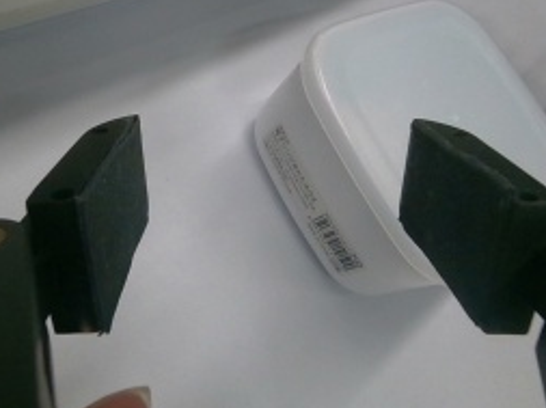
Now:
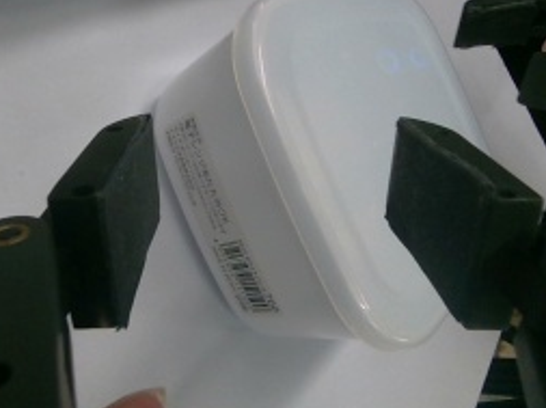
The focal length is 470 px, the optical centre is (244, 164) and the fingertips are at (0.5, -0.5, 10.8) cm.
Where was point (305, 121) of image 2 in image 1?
[361, 118]
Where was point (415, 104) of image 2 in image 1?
[471, 101]
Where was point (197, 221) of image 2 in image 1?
[293, 203]
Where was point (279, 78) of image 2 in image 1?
[337, 88]
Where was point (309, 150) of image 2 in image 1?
[366, 137]
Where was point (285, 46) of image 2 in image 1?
[341, 64]
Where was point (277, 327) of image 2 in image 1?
[367, 281]
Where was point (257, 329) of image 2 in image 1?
[352, 286]
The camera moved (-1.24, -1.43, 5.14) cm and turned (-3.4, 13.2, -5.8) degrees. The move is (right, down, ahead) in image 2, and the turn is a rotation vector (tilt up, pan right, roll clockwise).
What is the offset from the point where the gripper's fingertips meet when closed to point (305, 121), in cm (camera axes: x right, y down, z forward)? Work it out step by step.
In image 1: (361, 118)
Lens distortion: small
Without the rotation = (361, 118) rotated by (3.4, -13.2, 5.8) degrees = (256, 98)
Parallax in x = 256 − 305 = -49 px
Pixels from centre = 256 − 244 = 12 px
Depth = (focal length × move right − pixels from centre × move ahead) ÷ parallax = (470 × (-1.24) − 12 × 5.14) ÷ (-49) = (-582.8 − 61.68) ÷ (-49) = -644.48 ÷ (-49) = 13.2 cm
Right of the camera = (x − centre x) × depth ÷ focal length = (305 − 244) × 13.2 ÷ 470 = 1.7 cm
Down from the camera = (y − centre y) × depth ÷ focal length = (121 − 164) × 13.2 ÷ 470 = -1.2 cm
Offset = (right, down, depth) − fingertips = (1.7, -1.2, 13.2) − (0.5, -0.5, 10.8) = (1.2, -0.7, 2.4) cm
Is that point where the fingertips would close? no
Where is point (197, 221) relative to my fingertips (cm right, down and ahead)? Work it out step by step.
In image 1: (293, 203)
Lens distortion: small
Without the rotation = (293, 203) rotated by (3.4, -13.2, 5.8) degrees = (182, 174)
Parallax in y = 174 − 221 = -47 px
Pixels from centre = 174 − 164 = 10 px
Depth = (focal length × move down − pixels from centre × move ahead) ÷ parallax = (470 × (-1.43) − 10 × 5.14) ÷ (-47) = (-672.1 − 51.4) ÷ (-47) = -723.5 ÷ (-47) = 15.4 cm
Right of the camera = (x − centre x) × depth ÷ focal length = (197 − 244) × 15.4 ÷ 470 = -1.5 cm
Down from the camera = (y − centre y) × depth ÷ focal length = (221 − 164) × 15.4 ÷ 470 = 1.9 cm
Offset = (right, down, depth) − fingertips = (-1.5, 1.9, 15.4) − (0.5, -0.5, 10.8) = (-2.0, 2.4, 4.6) cm
Is that point where the fingertips would close? no
